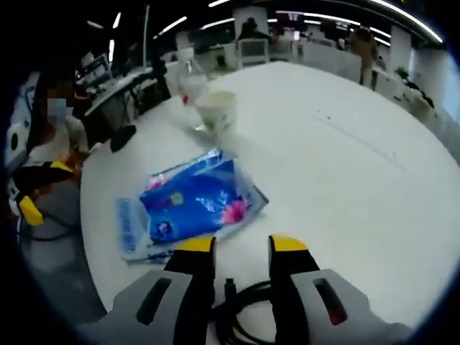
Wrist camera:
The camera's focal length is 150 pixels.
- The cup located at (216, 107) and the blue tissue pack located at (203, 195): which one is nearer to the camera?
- the blue tissue pack
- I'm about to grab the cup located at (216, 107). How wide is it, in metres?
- about 0.057m
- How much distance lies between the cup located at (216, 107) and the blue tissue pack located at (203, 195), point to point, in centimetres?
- about 13.1cm
